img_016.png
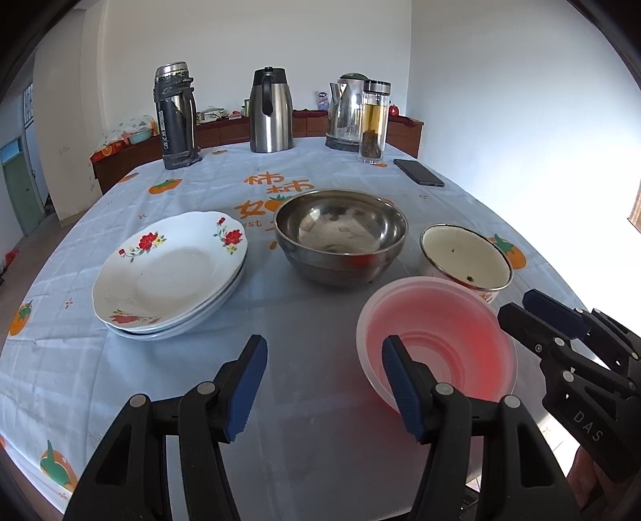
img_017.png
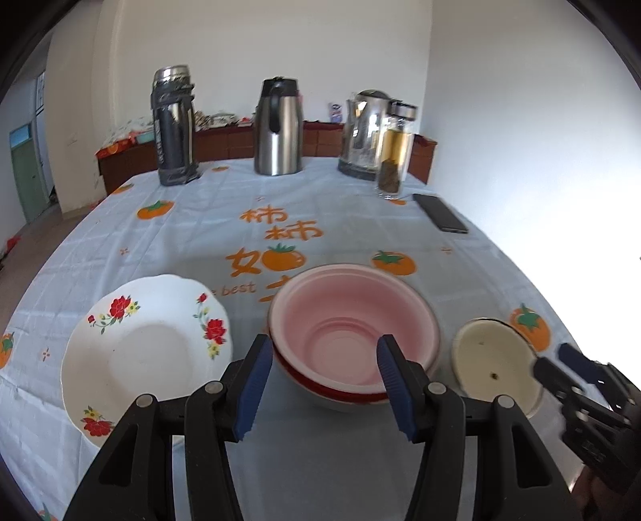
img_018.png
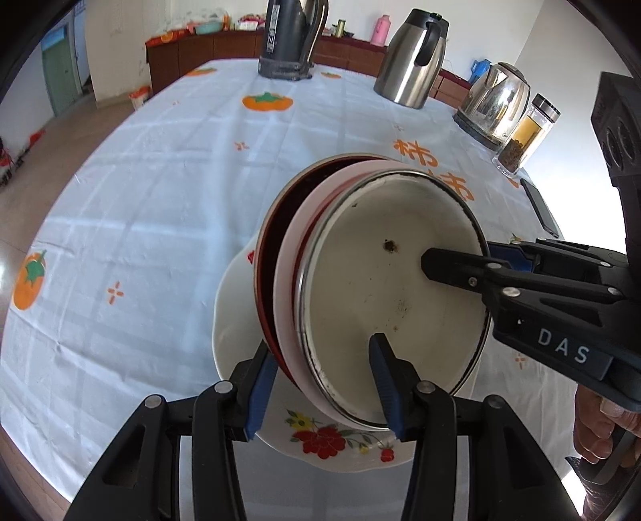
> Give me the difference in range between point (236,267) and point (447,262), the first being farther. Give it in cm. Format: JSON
{"value_cm": 2.5}
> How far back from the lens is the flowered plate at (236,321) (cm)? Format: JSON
{"value_cm": 13.0}
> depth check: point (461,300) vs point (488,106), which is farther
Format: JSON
{"value": "point (488,106)"}
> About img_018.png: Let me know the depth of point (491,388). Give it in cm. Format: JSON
{"value_cm": 17.5}
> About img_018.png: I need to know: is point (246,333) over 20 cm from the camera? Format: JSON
{"value": false}
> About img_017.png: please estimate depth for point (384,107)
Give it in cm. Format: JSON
{"value_cm": 50.1}
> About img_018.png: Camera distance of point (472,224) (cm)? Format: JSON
{"value_cm": 10.8}
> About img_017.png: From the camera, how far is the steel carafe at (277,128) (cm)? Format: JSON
{"value_cm": 48.1}
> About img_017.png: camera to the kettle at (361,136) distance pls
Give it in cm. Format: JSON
{"value_cm": 56.0}
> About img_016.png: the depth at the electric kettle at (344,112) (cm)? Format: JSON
{"value_cm": 59.8}
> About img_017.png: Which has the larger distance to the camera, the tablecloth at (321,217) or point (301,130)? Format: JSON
{"value": "point (301,130)"}
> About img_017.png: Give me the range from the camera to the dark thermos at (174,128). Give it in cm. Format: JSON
{"value_cm": 44.2}
